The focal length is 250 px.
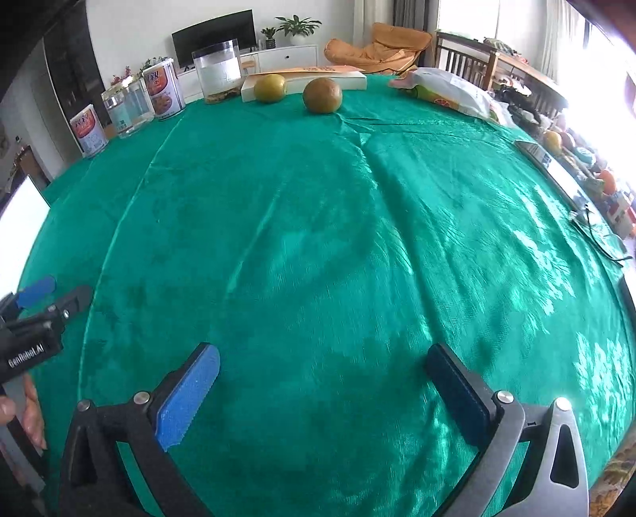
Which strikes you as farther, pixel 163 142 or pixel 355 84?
pixel 355 84

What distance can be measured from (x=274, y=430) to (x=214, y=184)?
18.9 cm

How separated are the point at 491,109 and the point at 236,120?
15.01 inches

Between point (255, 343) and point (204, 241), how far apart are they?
82mm

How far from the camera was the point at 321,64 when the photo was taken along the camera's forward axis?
1.85 meters

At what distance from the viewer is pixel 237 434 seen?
0.300 feet

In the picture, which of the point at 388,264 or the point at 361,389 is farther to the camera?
the point at 388,264

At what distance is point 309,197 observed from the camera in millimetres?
169

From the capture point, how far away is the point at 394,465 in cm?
8.2

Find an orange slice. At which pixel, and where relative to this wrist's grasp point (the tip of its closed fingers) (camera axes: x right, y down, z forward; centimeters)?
[449,93], offset (19.2, -30.8, 12.8)

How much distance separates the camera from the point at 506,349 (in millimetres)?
105

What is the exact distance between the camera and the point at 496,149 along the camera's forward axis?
0.726 ft

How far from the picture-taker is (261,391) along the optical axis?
103mm

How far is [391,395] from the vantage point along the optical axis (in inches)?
3.95

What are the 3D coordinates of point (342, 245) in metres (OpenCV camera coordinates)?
(0.012, -0.017, 0.146)

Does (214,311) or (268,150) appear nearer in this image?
(214,311)

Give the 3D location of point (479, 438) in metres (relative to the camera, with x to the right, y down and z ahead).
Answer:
(0.052, 0.054, 0.054)

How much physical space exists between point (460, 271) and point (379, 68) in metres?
1.73
